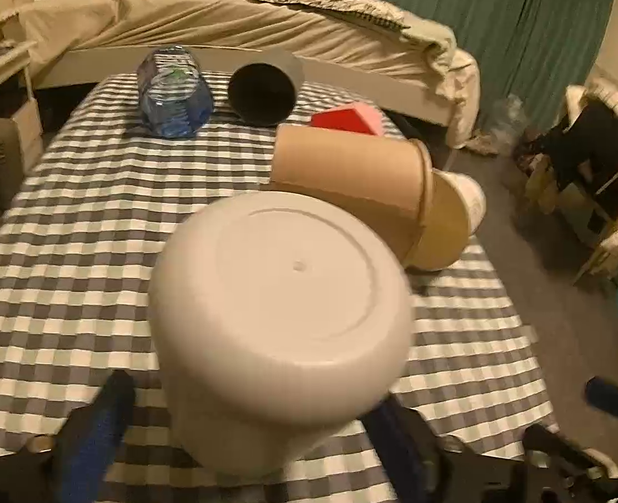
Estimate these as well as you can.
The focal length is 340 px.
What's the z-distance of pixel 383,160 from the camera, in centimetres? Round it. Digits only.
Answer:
18
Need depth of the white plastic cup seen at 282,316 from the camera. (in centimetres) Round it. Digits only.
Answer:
7
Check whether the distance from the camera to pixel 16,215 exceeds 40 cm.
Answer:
nope
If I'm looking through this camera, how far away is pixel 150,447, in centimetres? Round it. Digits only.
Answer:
12
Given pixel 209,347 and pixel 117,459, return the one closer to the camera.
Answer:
pixel 209,347
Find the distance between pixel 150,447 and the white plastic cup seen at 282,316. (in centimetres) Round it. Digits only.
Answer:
11
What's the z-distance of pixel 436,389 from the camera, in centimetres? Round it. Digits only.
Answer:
18
